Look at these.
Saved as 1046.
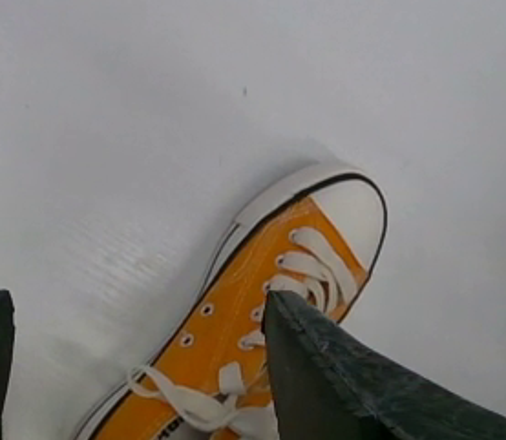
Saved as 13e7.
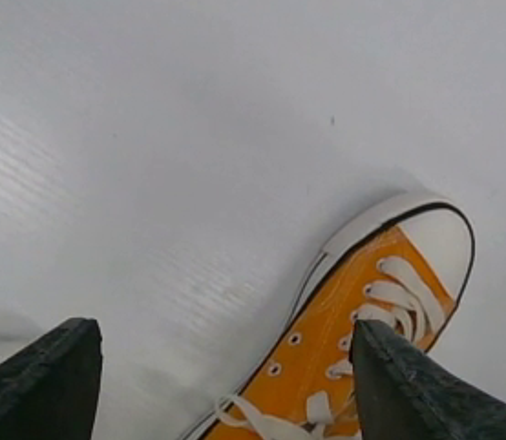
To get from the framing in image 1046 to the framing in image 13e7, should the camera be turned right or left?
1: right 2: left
2
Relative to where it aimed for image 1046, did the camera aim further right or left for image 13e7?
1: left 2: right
1
